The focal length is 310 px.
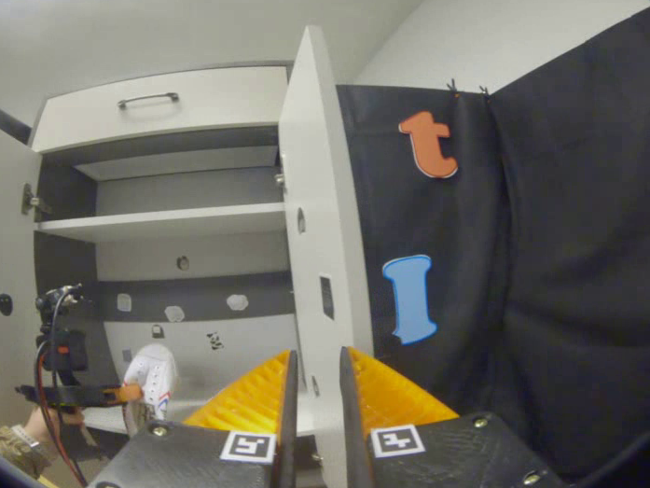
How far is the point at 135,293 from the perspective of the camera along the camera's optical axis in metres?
0.621

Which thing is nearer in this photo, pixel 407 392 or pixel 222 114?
pixel 407 392

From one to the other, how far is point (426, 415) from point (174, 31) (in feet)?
6.045

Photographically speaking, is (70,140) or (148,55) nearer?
(70,140)

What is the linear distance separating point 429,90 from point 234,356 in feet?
4.063

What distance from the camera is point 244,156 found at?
0.605 metres

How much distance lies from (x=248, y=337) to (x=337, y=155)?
610mm

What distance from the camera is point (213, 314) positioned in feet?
2.180

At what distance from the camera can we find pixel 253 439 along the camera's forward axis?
68mm

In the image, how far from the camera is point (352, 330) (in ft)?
0.619

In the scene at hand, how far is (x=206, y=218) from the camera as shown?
1.440 feet

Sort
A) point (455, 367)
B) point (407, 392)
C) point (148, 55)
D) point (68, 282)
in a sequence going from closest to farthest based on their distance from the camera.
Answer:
1. point (407, 392)
2. point (68, 282)
3. point (455, 367)
4. point (148, 55)

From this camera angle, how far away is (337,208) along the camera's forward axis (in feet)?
0.646

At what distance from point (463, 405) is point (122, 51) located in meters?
2.391

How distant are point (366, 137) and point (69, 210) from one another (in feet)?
2.813

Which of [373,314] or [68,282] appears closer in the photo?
[68,282]

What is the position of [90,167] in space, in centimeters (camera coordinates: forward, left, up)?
(48.6, 51.2, 18.2)

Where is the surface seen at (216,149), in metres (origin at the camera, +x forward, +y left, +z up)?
(0.537, 0.214, 0.210)

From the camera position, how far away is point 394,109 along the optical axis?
36.82 inches

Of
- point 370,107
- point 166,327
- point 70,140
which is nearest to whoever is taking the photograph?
point 70,140

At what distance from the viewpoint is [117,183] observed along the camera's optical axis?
2.028ft

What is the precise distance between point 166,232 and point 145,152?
0.638 feet

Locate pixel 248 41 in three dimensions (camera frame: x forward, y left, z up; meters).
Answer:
(1.349, 0.442, 1.359)
